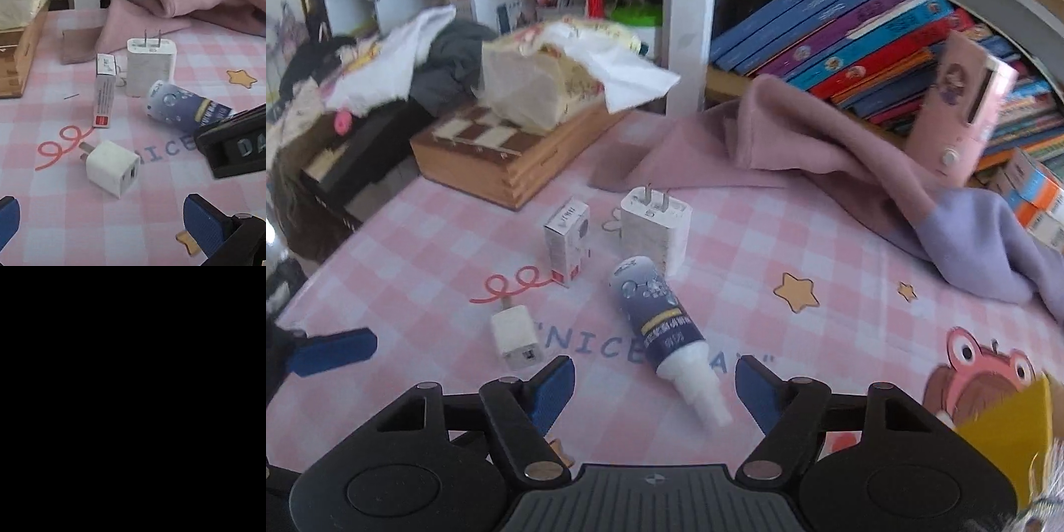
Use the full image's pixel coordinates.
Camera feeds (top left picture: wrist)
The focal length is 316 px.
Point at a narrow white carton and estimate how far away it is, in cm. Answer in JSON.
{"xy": [105, 91], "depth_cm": 24.4}
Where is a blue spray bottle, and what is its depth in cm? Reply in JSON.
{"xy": [187, 107], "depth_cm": 24.4}
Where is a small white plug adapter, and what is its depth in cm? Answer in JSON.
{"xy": [112, 167], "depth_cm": 20.7}
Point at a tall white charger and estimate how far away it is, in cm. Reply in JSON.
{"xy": [150, 66], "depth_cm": 27.6}
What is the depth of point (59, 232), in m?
0.199
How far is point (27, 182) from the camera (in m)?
0.229
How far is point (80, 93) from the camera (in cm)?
30.6
